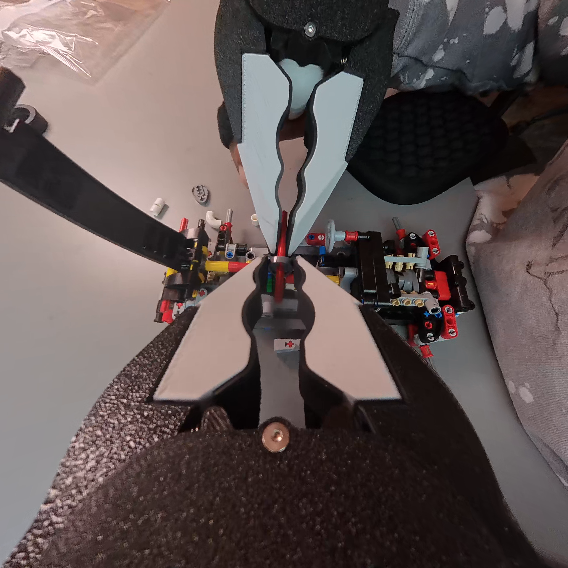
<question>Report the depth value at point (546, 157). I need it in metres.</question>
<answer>The depth is 1.098 m.</answer>
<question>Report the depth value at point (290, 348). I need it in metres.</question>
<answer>The depth is 0.167 m.</answer>
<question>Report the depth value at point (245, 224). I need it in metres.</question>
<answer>The depth is 0.228 m.</answer>
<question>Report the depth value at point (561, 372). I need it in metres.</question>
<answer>The depth is 0.134 m.</answer>
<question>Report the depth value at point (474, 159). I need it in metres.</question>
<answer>The depth is 0.237 m.</answer>
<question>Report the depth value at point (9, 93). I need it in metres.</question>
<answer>The depth is 0.078 m.</answer>
